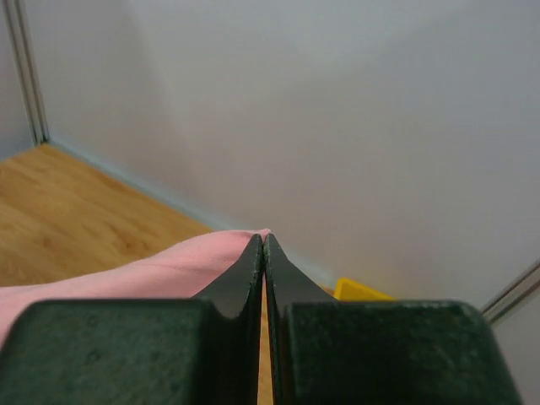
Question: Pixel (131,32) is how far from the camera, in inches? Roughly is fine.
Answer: 26 inches

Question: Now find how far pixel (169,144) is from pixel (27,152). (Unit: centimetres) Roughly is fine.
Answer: 42 centimetres

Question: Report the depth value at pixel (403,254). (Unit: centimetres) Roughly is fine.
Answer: 67 centimetres

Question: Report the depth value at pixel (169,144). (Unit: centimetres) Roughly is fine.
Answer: 77 centimetres

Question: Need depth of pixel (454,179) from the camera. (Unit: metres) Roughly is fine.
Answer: 0.56 metres

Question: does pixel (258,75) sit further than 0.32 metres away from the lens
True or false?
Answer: true

